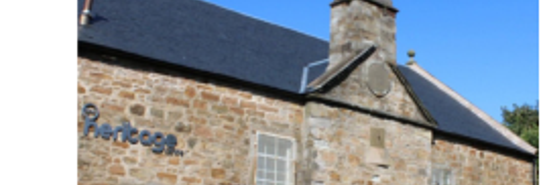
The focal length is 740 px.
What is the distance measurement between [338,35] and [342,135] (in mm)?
1993

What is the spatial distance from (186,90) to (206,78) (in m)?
0.45

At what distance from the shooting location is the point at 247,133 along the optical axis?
12.2 meters

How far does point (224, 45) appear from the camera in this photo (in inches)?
533

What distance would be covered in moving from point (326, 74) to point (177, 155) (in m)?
3.34

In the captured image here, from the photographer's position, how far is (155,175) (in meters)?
11.0

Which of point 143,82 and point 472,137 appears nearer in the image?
point 143,82

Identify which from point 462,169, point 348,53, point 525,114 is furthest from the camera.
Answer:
point 525,114

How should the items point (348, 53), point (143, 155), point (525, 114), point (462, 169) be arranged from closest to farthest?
point (143, 155) → point (348, 53) → point (462, 169) → point (525, 114)

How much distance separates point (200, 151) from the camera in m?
11.6

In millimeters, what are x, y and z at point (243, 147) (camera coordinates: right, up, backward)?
(-465, -898, -12109)

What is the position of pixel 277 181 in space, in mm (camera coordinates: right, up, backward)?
(103, -1510, -12459)

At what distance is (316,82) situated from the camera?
13088 millimetres

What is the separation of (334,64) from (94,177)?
17.1ft

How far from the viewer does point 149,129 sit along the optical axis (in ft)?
36.2

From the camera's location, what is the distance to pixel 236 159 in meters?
12.0

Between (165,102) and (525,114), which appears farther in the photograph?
(525,114)

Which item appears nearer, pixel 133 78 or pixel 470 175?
pixel 133 78

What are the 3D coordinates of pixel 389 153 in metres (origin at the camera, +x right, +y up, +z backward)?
(2.21, -1.14, -13.74)

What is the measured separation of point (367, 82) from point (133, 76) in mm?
4610

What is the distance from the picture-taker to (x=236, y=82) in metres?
12.2

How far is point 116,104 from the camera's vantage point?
10.7m

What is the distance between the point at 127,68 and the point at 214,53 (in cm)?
218
